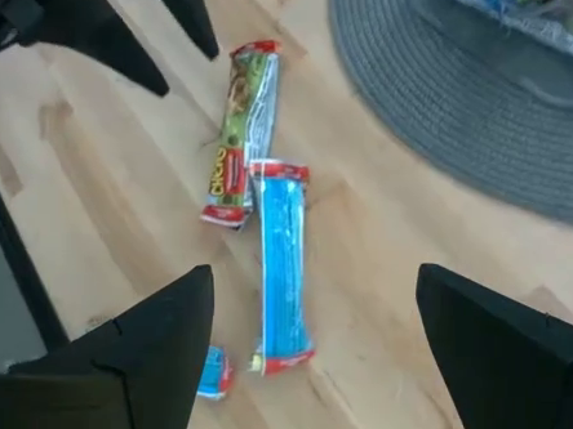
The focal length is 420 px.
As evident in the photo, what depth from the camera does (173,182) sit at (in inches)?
12.49

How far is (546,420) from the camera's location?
0.062 m

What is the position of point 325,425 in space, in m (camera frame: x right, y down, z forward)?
(0.023, 0.125, 0.247)

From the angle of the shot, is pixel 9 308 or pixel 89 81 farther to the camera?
pixel 89 81

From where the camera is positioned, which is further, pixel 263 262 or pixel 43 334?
pixel 43 334

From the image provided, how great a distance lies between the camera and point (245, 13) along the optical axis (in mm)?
333

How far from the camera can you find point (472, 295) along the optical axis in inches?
3.30

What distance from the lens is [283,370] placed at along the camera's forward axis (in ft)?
0.859

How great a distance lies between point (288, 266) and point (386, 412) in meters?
0.101

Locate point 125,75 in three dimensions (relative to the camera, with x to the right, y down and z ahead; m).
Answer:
(-0.094, -0.082, 0.247)

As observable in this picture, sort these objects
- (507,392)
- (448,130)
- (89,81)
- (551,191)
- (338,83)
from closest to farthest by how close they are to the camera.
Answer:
(507,392) < (551,191) < (448,130) < (338,83) < (89,81)

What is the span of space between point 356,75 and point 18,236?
0.989ft

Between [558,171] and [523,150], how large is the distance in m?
0.022

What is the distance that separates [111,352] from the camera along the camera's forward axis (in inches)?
2.51

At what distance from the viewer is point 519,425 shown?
0.224 feet

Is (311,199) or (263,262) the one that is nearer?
(263,262)

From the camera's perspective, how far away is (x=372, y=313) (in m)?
0.254

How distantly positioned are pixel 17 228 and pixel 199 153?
17.5cm

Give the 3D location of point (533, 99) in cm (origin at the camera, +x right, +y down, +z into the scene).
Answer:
(15.0, -7.0, 25.4)

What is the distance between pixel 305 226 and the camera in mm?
279

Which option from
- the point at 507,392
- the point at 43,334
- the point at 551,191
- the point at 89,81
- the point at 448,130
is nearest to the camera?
the point at 507,392

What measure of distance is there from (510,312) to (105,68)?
0.378 meters

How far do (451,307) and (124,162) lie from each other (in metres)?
0.302
